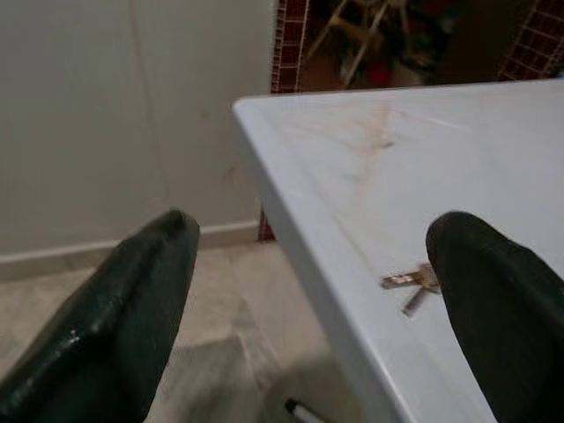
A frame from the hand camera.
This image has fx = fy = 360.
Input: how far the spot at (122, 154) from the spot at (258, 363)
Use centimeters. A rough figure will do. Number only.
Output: 62
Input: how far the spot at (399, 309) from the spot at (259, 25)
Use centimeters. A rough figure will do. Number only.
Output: 75
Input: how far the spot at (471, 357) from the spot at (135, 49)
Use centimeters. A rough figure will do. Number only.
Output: 83
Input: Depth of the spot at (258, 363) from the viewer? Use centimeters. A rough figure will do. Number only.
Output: 88
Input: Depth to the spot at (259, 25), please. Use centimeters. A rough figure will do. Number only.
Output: 78
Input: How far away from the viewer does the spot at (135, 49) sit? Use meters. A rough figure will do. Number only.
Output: 0.74
